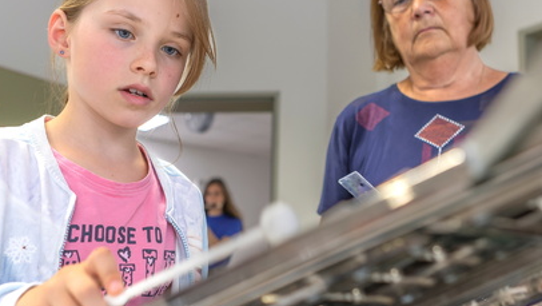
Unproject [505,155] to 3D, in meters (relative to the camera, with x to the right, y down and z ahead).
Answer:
(0.09, 0.00, 0.26)

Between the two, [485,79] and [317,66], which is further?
[317,66]

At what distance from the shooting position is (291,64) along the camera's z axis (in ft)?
11.2

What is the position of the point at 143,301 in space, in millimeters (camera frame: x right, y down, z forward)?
(-152, 176, 800)

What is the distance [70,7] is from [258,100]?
2528 millimetres

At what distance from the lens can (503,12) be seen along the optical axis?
2567 mm

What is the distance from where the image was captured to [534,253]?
39cm

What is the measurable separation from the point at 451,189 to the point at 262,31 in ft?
10.7

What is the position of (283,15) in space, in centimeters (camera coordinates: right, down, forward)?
(6, -70, 348)

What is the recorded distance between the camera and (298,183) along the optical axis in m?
3.25

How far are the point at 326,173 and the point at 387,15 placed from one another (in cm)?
32

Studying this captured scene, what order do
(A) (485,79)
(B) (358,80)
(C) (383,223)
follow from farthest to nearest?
(B) (358,80), (A) (485,79), (C) (383,223)

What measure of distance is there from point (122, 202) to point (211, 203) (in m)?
4.18

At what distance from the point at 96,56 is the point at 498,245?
0.61m

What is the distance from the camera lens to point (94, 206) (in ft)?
2.81

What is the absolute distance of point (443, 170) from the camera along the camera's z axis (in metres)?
0.29

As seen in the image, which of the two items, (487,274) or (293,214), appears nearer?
(293,214)

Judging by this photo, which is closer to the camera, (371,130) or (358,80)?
(371,130)

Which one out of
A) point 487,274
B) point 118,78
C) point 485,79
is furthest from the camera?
point 485,79

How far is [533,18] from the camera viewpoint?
244cm

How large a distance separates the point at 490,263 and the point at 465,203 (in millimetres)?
135

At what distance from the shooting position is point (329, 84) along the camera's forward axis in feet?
10.9

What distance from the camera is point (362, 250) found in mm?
314
